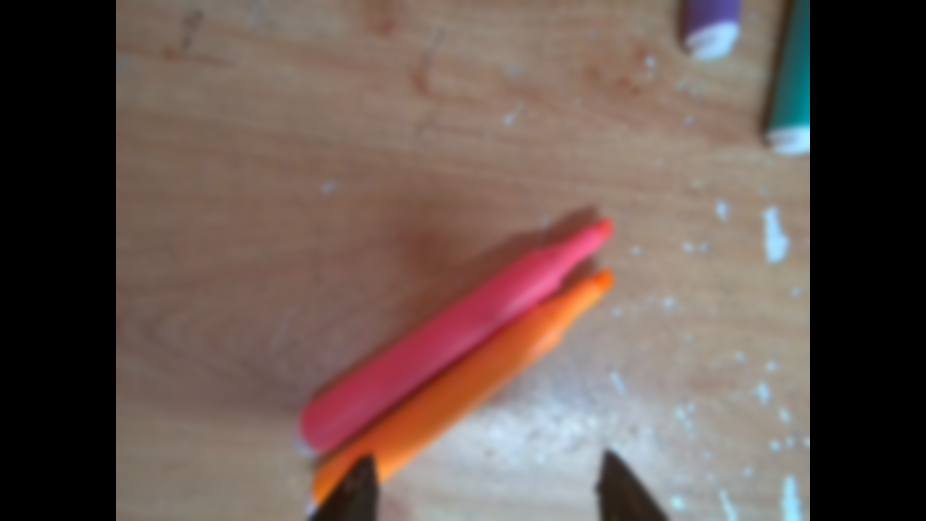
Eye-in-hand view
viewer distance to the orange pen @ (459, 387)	0.12 m
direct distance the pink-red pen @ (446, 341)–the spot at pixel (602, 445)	0.07 m
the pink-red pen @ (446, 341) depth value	0.12 m
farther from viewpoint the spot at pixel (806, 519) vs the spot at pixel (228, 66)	The spot at pixel (806, 519)
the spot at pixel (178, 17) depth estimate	0.12 m
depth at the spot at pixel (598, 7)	0.13 m
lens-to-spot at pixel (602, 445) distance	0.14 m
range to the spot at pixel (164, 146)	0.12 m
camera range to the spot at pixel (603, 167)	0.13 m
